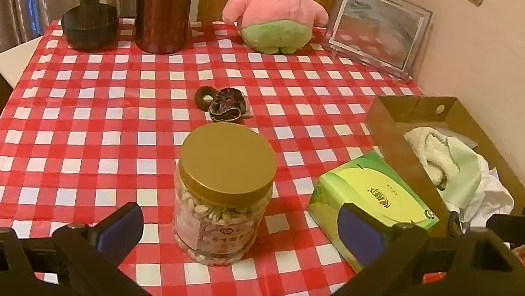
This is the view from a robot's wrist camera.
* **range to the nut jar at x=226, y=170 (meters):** 0.305
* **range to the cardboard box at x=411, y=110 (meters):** 0.583
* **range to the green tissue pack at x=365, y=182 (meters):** 0.373
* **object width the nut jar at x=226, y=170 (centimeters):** 9.1
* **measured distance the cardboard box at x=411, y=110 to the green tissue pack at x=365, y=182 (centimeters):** 28.9
